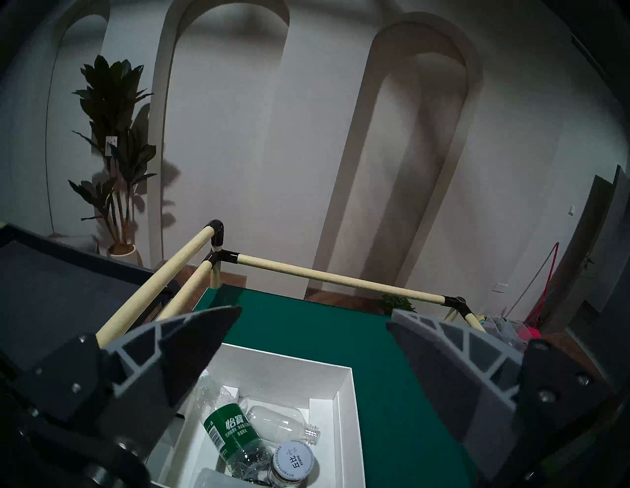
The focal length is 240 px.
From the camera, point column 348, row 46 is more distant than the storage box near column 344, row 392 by 0.91 meters.
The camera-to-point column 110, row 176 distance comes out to 1.45 meters.
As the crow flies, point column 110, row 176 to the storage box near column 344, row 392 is 1.93 meters.
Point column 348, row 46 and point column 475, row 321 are 1.57 meters apart.
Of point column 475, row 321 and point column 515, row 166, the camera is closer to point column 475, row 321.
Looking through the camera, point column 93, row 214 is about 1.85 meters away.
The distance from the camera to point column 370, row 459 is 0.37 meters.
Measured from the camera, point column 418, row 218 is 1.94 meters away.
